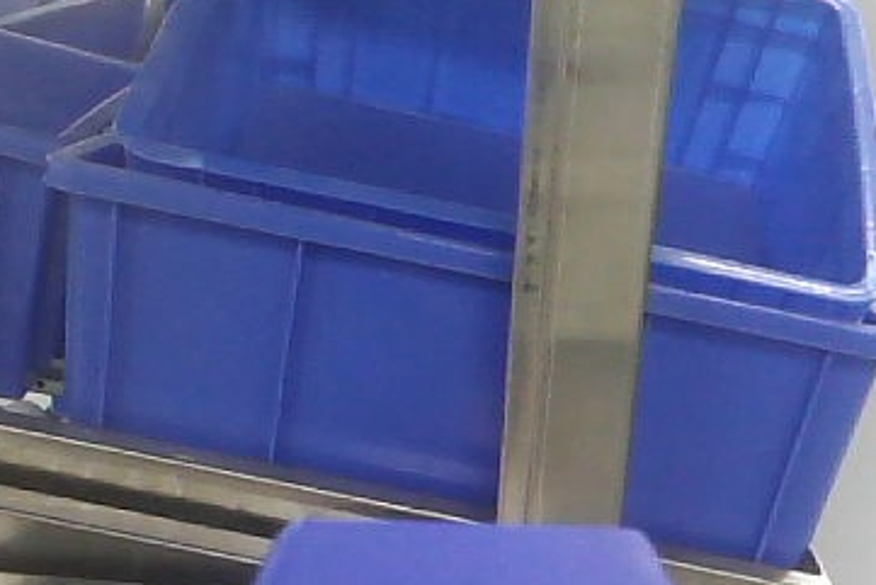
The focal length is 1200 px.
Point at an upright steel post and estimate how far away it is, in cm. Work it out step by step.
Pixel: (600, 202)
Edges: (517, 222), (653, 232)
Size in the image = √((653 − 517)² + (232 − 222)²) = 136 px
Actual size ≈ 6.3 cm
Distance = focal length × actual size ÷ size in the image = 1200 × 6.3 ÷ 136 = 55.6 cm
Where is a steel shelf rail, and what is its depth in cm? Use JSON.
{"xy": [166, 503], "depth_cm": 68.4}
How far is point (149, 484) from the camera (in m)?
0.676
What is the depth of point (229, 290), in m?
0.659
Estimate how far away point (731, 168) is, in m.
0.931
